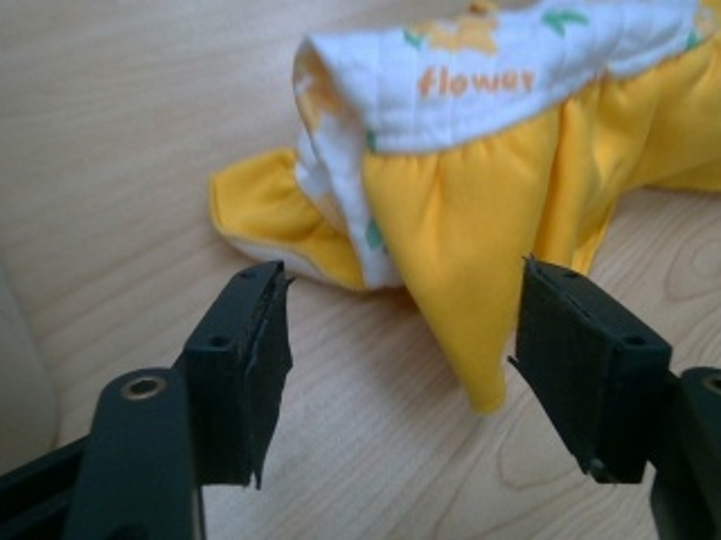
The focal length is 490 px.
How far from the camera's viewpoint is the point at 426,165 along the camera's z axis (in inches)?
5.27

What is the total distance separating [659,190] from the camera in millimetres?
213

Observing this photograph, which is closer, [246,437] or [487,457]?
[246,437]

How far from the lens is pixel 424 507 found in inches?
5.43

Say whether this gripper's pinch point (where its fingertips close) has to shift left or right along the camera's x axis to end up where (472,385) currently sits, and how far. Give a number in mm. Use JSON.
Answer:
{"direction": "right", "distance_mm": 21}

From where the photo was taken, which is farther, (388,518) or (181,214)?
(181,214)

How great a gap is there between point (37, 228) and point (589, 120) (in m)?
0.192

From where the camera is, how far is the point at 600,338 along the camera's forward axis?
0.074 meters

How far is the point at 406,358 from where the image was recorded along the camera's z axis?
16.1cm

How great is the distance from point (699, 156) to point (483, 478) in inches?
5.66

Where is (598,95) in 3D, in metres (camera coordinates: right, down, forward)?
(0.076, -0.056, 0.157)

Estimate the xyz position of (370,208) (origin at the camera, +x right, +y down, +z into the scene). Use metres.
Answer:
(0.003, -0.018, 0.142)

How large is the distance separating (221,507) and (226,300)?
0.258 feet

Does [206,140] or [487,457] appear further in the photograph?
[206,140]

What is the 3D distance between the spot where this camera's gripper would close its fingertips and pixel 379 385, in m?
0.051

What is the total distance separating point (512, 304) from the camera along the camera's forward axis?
119 millimetres

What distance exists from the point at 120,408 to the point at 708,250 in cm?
22.0

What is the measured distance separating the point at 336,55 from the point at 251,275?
0.238 feet

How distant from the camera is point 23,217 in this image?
17.6 cm

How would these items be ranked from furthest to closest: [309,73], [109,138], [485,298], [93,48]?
[93,48], [109,138], [309,73], [485,298]

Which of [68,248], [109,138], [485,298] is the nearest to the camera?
[485,298]

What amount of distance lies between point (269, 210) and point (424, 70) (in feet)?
0.242

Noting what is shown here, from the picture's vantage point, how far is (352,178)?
14.6 centimetres

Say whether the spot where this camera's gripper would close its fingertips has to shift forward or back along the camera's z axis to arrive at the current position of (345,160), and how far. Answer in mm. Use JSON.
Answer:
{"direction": "forward", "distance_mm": 32}

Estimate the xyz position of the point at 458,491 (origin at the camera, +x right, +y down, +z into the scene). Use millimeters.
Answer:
(28, 64, 141)

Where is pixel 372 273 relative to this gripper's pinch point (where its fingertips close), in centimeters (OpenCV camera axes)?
(-0.4, -0.6, 4.0)

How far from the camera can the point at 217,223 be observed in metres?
0.173
